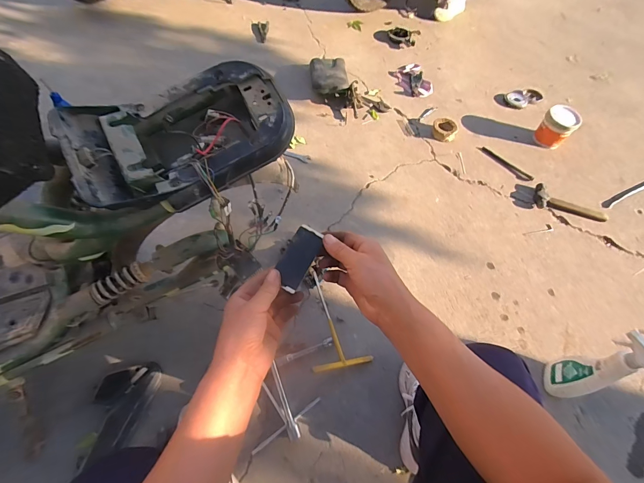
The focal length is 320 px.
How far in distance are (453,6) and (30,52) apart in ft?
6.885

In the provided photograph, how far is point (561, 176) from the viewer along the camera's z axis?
1228mm

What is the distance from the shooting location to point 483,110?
4.524 ft

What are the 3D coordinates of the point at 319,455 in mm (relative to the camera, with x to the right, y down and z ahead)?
(-7, 492, 743)

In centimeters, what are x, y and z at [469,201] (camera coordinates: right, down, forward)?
(52.4, -14.2, 115.2)

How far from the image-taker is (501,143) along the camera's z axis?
1277 mm

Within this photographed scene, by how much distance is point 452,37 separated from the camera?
1.640m

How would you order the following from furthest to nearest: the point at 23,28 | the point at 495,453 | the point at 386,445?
the point at 23,28 > the point at 386,445 > the point at 495,453

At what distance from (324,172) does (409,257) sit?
0.439 meters

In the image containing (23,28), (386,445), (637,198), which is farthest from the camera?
(23,28)

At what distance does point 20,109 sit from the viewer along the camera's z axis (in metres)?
0.319

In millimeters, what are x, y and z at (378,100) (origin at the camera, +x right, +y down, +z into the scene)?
(243, -610, 1403)

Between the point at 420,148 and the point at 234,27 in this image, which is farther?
the point at 234,27

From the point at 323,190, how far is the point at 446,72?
92.4 centimetres

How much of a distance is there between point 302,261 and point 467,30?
6.137 feet

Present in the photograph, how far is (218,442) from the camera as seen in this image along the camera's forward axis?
0.299 m

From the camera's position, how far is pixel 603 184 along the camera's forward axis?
1.214 m

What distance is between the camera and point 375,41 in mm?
1627

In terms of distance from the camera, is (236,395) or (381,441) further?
(381,441)

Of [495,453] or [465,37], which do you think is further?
[465,37]

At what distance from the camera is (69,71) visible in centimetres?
143.2

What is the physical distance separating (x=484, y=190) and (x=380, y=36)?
101.2 centimetres

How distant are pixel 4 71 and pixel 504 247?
118.4cm
